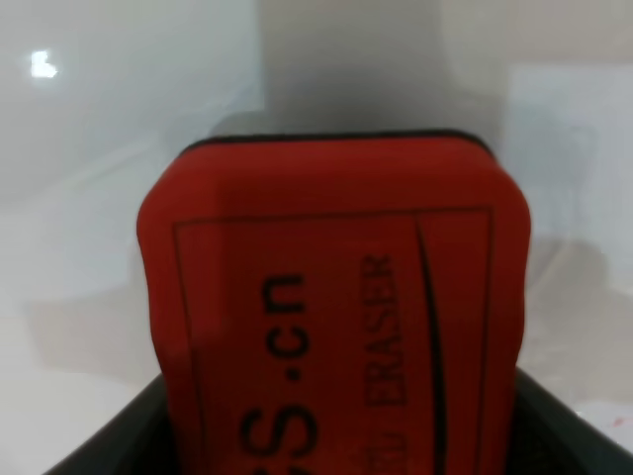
**Question:** Using depth, how far is the spot at 85,153 from the spot at 316,366?
A. 1.0 cm
B. 1.9 cm
C. 3.7 cm
D. 7.0 cm
**Answer:** D

**Question:** The spot at 85,153 — depth?
A. 12.3 cm
B. 8.3 cm
C. 3.7 cm
D. 5.6 cm
**Answer:** A

**Question:** Determine whether the spot at 181,103 or the spot at 344,266 is closer to the camera.
A. the spot at 344,266
B. the spot at 181,103
**Answer:** A

**Question:** From the camera, how far is the spot at 236,55?
A. 21.6 cm
B. 5.8 cm
C. 3.0 cm
D. 11.1 cm
**Answer:** D

**Question:** How far does the spot at 316,366 lie from the point of view of this shot?
A. 4.3 cm
B. 8.5 cm
C. 16.8 cm
**Answer:** B

